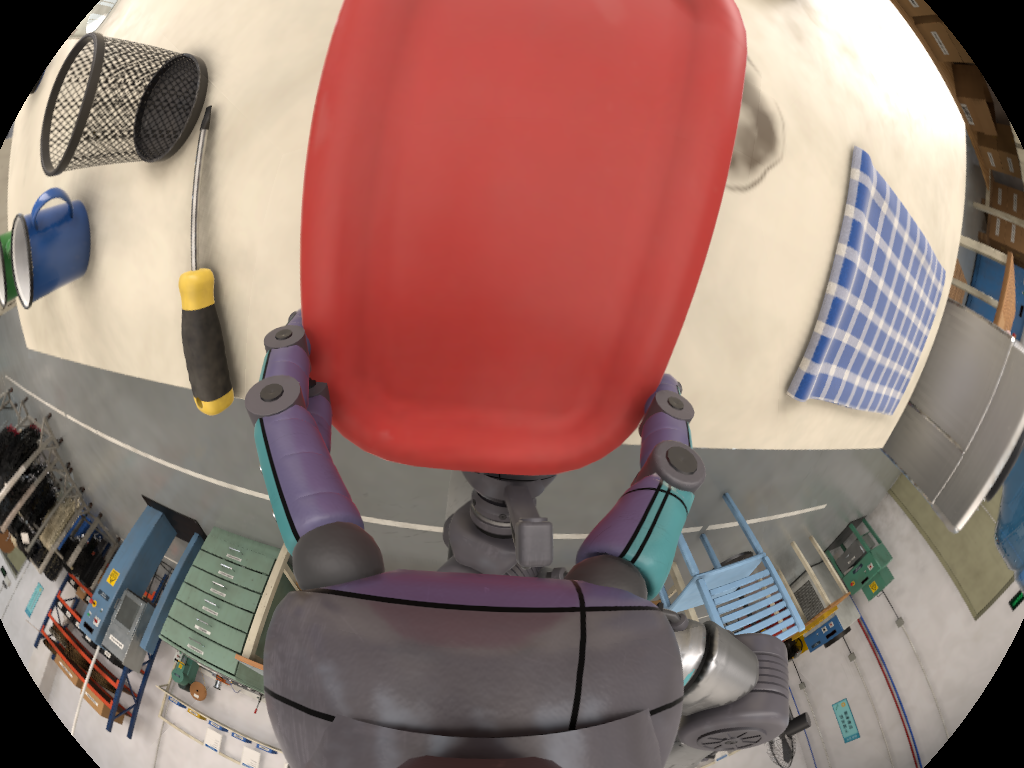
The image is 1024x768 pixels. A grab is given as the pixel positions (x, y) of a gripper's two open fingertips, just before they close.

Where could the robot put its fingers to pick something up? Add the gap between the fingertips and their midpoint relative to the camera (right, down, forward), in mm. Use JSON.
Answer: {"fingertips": [[176, 292], [240, 299]], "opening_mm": 70, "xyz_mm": [-205, -59, 156]}

